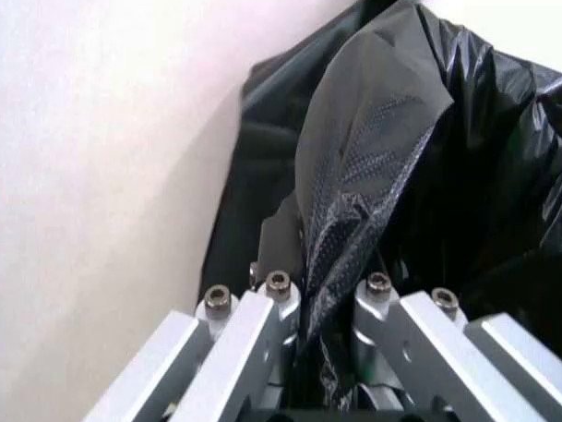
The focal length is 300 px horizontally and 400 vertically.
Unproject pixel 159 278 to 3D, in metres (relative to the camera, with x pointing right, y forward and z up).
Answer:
(-0.132, 0.325, -0.055)

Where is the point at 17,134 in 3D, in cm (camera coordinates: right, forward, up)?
(-22.9, 26.1, 5.0)

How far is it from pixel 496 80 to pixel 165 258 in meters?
0.302

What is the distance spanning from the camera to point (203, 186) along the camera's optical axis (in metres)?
0.315

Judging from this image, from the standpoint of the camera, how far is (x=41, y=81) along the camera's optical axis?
0.843 ft

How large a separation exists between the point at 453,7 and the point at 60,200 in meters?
0.441

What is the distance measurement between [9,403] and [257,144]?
1.082ft

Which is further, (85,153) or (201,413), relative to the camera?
(85,153)

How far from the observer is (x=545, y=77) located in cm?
15.9

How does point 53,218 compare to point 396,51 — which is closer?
point 396,51

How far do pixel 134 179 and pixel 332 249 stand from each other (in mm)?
258

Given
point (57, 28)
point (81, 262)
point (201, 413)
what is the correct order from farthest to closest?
point (81, 262)
point (57, 28)
point (201, 413)

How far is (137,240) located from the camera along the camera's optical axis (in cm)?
30.9

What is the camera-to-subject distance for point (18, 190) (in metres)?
0.271

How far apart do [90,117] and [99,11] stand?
0.225 ft

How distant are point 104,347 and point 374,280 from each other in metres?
0.334

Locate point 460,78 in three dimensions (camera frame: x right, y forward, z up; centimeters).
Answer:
(8.7, 14.4, 4.8)

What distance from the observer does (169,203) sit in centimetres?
30.9

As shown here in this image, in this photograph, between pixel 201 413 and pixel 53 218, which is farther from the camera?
pixel 53 218

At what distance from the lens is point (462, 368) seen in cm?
6.1

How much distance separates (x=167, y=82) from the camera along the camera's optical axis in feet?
0.926

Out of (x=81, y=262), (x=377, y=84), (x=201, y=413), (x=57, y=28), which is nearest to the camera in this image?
(x=201, y=413)

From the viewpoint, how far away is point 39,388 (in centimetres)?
31.8
